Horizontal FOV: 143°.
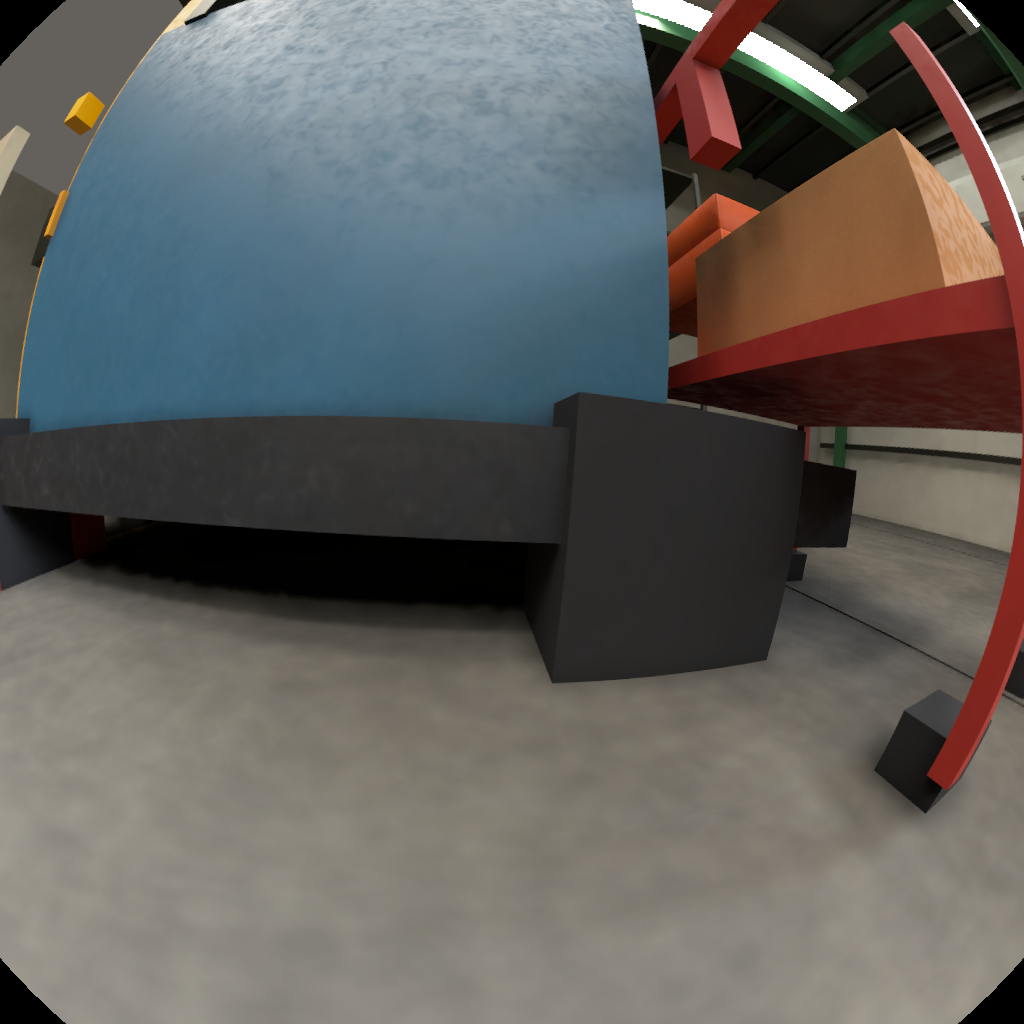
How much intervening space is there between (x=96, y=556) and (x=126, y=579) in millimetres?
272

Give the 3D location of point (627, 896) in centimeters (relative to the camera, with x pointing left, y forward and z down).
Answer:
(-8.1, 18.8, 26.9)

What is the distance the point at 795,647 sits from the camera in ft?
1.88

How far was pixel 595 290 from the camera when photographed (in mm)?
548

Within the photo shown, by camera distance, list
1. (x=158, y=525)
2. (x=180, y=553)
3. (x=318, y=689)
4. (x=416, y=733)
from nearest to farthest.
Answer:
1. (x=416, y=733)
2. (x=318, y=689)
3. (x=180, y=553)
4. (x=158, y=525)

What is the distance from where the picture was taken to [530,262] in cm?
53.0

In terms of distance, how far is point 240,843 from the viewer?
18.7cm

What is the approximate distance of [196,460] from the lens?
424mm

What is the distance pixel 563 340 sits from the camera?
0.56m

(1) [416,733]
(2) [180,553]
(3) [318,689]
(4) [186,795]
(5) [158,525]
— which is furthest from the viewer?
(5) [158,525]

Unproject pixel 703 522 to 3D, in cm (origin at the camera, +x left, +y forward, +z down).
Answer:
(-24.5, 48.4, 1.3)

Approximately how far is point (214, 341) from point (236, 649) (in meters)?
0.47

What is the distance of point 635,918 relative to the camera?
0.551 ft

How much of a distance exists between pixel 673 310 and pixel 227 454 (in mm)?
1427

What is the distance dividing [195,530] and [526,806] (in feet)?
4.36

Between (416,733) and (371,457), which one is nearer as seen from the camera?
(416,733)

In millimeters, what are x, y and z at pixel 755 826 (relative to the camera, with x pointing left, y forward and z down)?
(-210, 234, 271)

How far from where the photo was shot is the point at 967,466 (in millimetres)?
2008

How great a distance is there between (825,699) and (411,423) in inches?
25.94

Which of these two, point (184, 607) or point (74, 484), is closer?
point (74, 484)

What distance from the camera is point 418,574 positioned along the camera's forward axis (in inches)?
35.57

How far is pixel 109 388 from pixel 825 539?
1300 millimetres

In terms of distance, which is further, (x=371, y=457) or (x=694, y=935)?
(x=371, y=457)
